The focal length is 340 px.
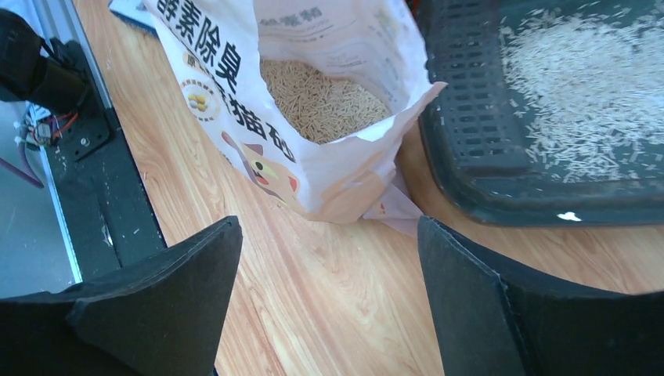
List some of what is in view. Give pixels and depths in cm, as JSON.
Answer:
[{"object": "litter box", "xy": [485, 157], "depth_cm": 26.5}]

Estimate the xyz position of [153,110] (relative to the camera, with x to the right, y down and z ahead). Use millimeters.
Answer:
(-239, -104, 456)

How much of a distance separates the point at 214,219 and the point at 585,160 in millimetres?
388

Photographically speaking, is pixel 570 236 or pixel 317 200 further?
pixel 570 236

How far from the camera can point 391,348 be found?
1.044 feet

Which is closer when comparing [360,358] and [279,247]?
[360,358]

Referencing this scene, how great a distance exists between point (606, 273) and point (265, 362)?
32.9 cm

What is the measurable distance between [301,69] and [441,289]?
256mm

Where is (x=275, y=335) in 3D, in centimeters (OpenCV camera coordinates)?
(-5.5, 15.5, 34.7)

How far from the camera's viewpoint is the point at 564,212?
237 millimetres

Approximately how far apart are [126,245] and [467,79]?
1.385 feet

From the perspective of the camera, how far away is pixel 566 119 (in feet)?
1.051

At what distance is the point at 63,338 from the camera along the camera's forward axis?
0.054 metres

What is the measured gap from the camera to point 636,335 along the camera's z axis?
1.82 inches

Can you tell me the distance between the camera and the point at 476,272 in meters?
0.089

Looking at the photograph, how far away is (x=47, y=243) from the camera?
1.447 feet

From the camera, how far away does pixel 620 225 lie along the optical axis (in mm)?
239
